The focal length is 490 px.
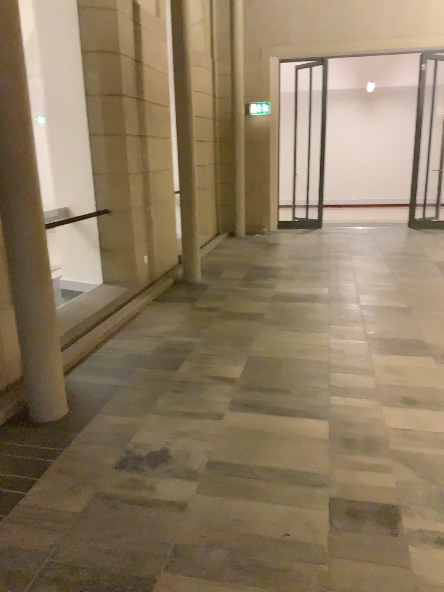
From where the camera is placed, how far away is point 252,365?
11.8 ft

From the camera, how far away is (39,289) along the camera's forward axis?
9.00 feet

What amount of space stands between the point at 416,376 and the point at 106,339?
94.5 inches

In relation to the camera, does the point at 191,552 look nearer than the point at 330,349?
Yes

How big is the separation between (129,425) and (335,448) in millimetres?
1150

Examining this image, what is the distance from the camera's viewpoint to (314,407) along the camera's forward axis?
9.86 feet

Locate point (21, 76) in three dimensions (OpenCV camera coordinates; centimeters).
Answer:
(-101, -107, 249)

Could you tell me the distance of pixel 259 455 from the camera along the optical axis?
253cm

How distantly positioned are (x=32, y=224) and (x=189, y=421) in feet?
4.63

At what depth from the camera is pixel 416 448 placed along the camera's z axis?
2541 millimetres

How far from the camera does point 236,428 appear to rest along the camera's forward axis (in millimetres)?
2793

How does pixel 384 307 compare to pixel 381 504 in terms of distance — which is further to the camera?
pixel 384 307

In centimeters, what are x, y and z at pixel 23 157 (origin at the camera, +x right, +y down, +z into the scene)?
(-103, -69, 258)

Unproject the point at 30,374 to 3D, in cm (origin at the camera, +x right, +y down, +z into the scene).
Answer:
(-112, 50, 289)

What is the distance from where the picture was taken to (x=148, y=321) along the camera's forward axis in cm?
453

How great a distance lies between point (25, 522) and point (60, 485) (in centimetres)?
25

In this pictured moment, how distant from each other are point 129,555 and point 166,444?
0.77 m

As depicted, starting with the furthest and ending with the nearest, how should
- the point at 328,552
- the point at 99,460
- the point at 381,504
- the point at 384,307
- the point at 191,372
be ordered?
the point at 384,307, the point at 191,372, the point at 99,460, the point at 381,504, the point at 328,552

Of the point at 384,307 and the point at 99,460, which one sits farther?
the point at 384,307

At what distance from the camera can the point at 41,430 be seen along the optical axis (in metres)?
2.80

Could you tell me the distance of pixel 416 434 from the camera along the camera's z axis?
2.67 m

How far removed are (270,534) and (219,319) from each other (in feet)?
8.74

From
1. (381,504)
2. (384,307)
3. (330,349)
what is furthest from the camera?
(384,307)
